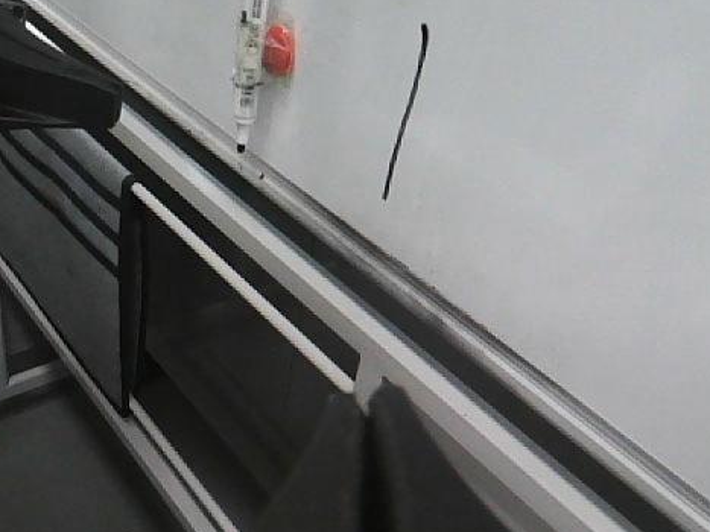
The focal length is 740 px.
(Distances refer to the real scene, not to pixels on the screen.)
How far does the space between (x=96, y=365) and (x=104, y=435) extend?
57.2cm

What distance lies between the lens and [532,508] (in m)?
0.371

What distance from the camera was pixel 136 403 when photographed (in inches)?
30.91

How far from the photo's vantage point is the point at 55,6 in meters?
0.654

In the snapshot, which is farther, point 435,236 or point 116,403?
point 116,403

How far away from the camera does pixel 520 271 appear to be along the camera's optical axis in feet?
1.113

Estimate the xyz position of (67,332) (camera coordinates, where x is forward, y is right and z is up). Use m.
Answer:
(0.865, -0.328, -0.075)

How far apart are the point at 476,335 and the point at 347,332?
0.102 metres

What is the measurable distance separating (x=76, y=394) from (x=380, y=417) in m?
1.414

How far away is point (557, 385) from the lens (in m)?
0.344

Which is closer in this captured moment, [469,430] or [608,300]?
[608,300]

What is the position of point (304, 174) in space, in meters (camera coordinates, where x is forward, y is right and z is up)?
(0.443, -0.030, 0.055)

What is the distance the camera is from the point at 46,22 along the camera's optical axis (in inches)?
26.80

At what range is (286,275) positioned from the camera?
18.95 inches

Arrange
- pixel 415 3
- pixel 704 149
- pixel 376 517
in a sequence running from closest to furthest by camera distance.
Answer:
pixel 376 517 < pixel 704 149 < pixel 415 3

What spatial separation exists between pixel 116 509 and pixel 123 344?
59.2 cm

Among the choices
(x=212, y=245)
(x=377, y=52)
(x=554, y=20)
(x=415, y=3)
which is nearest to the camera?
(x=554, y=20)

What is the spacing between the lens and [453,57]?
0.334m

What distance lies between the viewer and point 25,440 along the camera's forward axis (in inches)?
51.22

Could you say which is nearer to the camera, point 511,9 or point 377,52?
point 511,9

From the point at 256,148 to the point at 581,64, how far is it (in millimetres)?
240

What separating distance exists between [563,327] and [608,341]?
0.87 inches

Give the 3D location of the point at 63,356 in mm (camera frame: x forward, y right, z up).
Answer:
(898, -345, -107)
